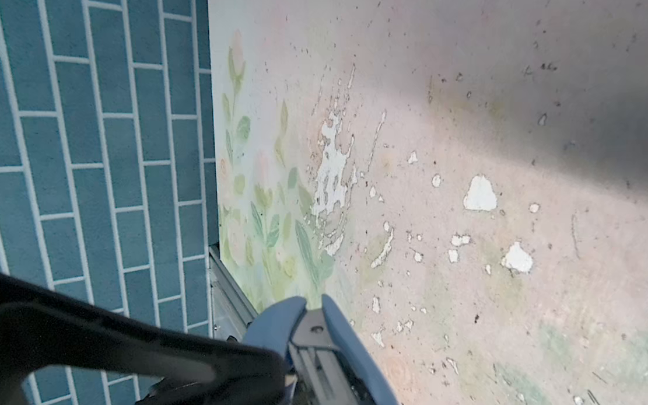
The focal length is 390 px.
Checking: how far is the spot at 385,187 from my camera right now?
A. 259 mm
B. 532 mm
A.
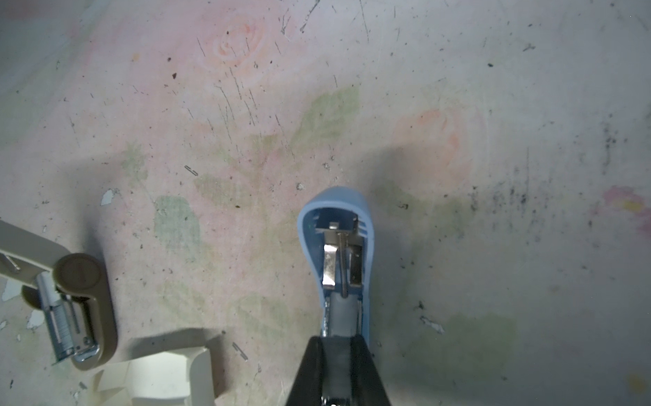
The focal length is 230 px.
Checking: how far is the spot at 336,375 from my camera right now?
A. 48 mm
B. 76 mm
B.
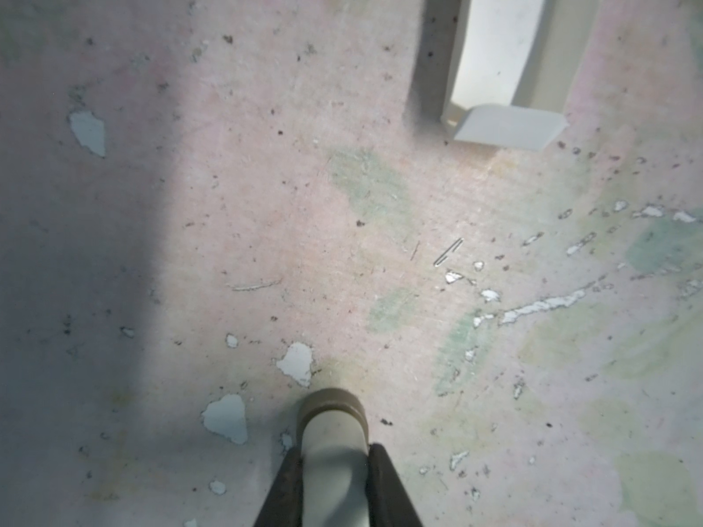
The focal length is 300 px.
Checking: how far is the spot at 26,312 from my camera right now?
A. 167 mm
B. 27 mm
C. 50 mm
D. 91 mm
D.
